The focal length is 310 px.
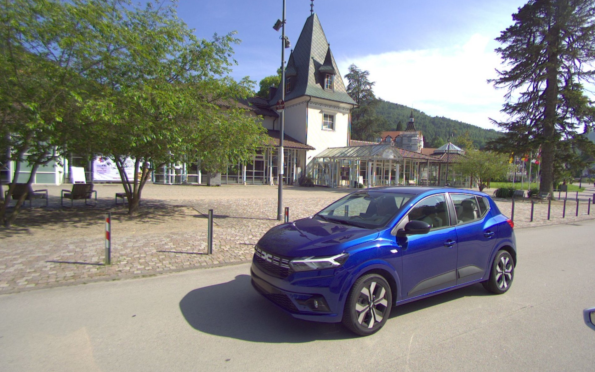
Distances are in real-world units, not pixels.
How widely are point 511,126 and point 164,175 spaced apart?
1216 inches

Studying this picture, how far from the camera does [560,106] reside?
2596 cm

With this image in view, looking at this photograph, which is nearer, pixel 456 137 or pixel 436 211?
pixel 436 211

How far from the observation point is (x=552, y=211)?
54.2 feet

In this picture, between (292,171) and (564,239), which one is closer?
(564,239)

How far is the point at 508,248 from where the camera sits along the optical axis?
467cm

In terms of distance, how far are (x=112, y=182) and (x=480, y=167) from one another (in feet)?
126

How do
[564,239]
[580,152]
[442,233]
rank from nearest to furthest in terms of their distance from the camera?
[442,233]
[564,239]
[580,152]

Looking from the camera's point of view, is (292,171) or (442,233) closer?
(442,233)

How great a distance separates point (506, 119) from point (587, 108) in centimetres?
536

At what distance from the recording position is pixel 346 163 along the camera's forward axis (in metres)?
31.7

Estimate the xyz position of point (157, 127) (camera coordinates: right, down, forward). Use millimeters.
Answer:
(-3519, -1400, 7781)

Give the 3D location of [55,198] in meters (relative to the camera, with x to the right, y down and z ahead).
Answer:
(-9.19, 0.46, 11.76)

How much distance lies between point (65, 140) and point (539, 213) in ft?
63.0

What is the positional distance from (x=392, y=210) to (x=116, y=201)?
10.5 meters

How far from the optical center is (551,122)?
79.8ft

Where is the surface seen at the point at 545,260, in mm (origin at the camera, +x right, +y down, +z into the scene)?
(5170, 1479, 6444)

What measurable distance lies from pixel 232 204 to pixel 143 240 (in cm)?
616

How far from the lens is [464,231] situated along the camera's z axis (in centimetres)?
406

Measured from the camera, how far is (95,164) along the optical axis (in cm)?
2024

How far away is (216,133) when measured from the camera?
8960mm

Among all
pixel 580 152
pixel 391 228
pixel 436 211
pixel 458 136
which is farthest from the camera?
pixel 458 136

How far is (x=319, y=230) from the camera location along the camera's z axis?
3890mm
